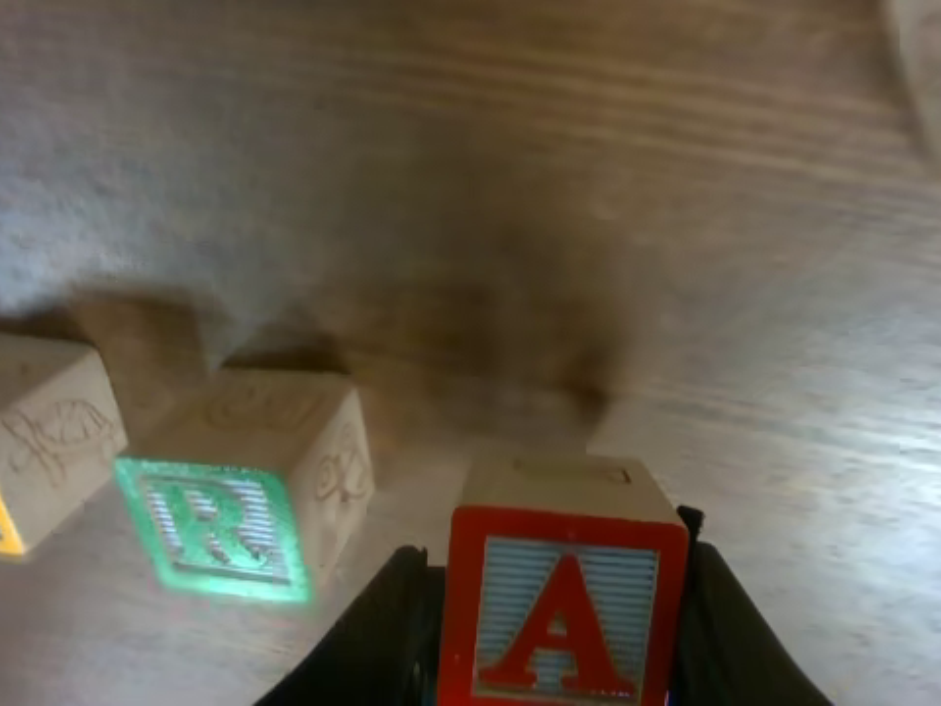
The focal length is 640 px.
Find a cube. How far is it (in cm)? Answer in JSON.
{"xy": [10, 438], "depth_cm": 11.2}
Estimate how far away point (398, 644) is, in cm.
6.7
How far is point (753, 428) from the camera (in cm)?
11.5
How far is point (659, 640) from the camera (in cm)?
8.2
